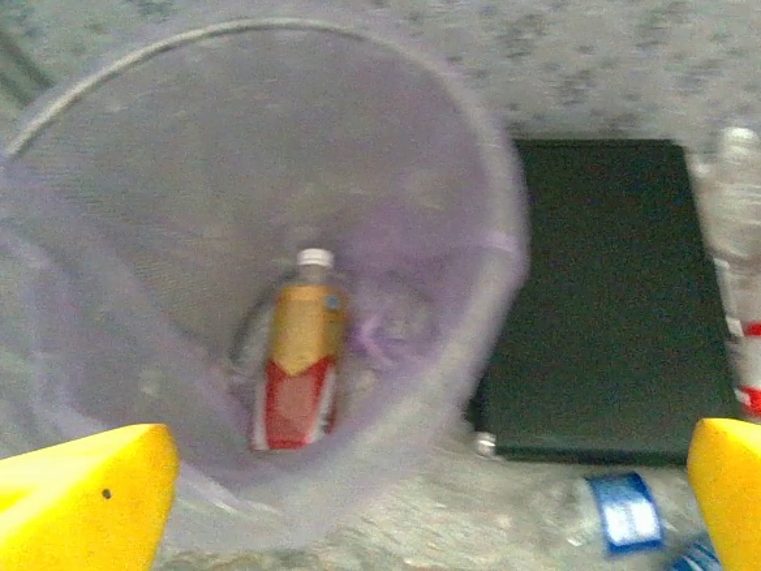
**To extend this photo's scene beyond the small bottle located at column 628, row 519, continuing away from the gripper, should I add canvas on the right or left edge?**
right

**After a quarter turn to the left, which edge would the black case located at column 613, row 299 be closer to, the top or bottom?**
top

